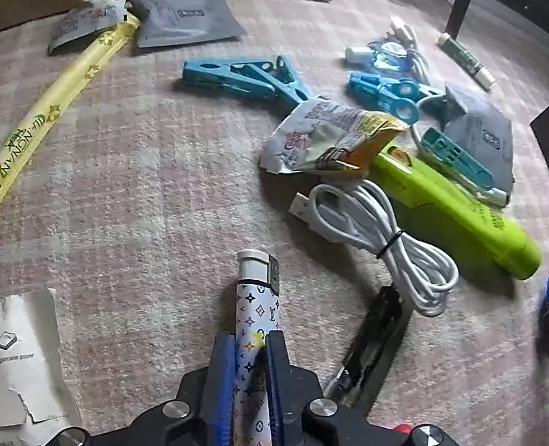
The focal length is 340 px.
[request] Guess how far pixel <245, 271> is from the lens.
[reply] Looks like 4.9 inches.
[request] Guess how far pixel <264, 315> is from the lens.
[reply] Looks like 4.7 inches.
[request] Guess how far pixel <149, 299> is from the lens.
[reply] Looks like 5.0 inches.
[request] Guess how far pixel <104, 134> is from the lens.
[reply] Looks like 5.9 inches.
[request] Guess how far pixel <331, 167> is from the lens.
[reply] Looks like 5.5 inches.
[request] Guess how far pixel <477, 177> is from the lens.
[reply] Looks like 6.9 inches.
